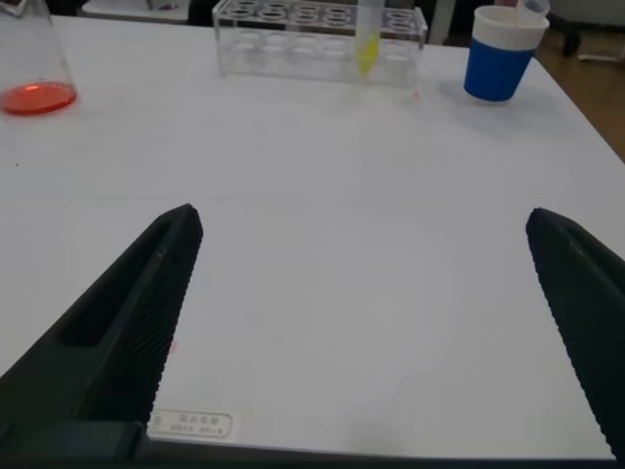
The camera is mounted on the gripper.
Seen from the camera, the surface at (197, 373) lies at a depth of 9.2 in.
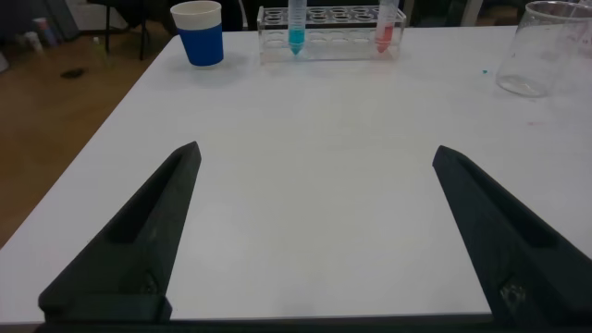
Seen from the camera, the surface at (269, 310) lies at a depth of 8.5 in.
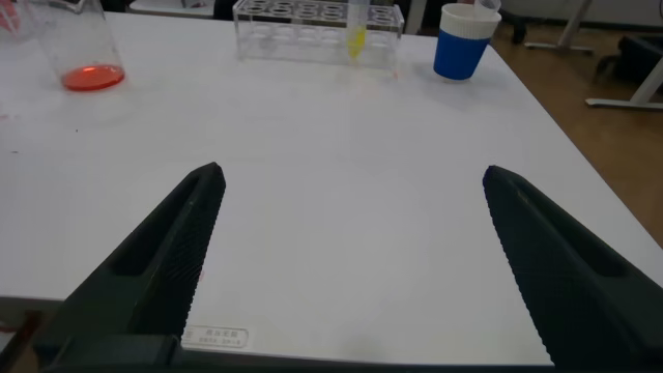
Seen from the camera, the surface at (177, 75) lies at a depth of 18.2 in.
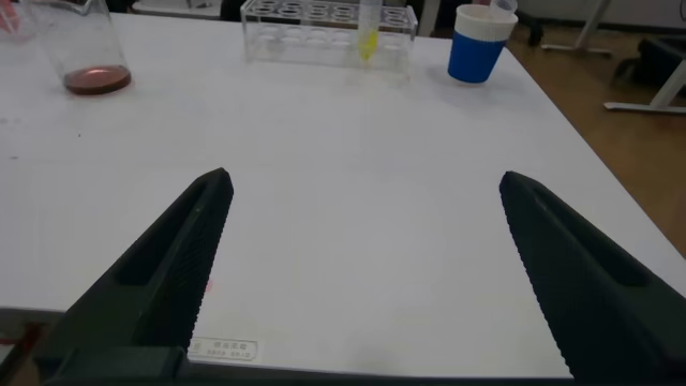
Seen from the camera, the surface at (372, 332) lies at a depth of 8.8 in.
